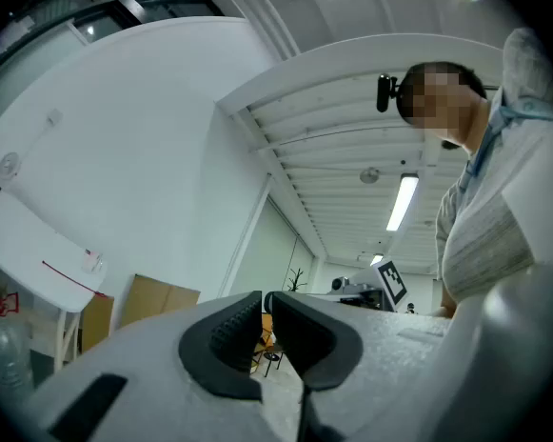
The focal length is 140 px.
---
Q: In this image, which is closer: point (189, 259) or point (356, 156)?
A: Point (189, 259).
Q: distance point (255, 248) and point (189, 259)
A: Roughly 1.08 meters.
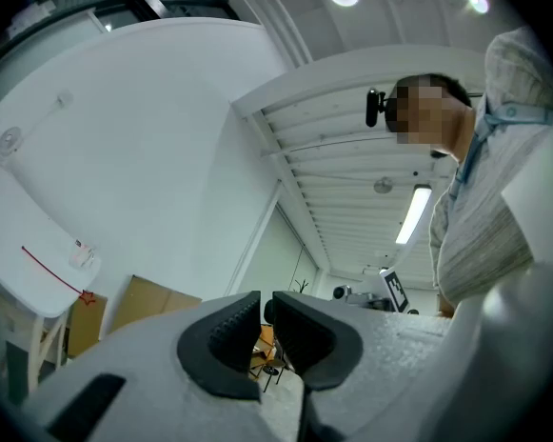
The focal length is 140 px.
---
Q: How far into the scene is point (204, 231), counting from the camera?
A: Roughly 1.10 meters.
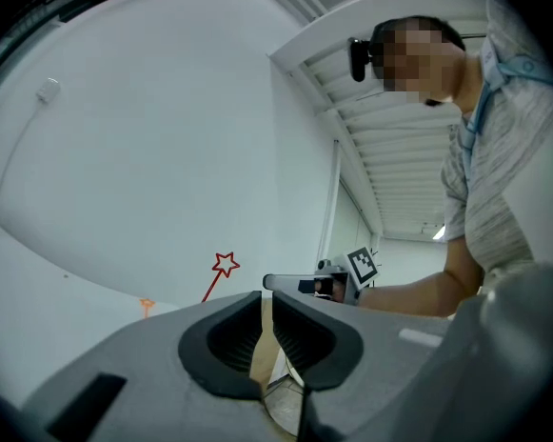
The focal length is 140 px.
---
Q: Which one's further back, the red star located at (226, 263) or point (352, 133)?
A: Point (352, 133).
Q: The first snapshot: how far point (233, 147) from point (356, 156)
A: Roughly 1.49 meters.
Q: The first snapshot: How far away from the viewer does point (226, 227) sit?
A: Roughly 1.45 meters.
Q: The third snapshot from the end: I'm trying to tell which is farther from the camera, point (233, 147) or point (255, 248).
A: Point (255, 248).
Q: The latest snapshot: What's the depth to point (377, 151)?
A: Roughly 1.72 meters.
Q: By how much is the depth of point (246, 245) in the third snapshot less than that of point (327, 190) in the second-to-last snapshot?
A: 1.46 meters.
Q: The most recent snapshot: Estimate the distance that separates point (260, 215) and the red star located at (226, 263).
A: Roughly 0.31 meters.
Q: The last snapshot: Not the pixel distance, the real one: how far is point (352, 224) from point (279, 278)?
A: Roughly 2.61 meters.
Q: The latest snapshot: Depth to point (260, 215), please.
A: Roughly 0.79 meters.
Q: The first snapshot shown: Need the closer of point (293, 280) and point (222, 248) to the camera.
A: Point (222, 248).
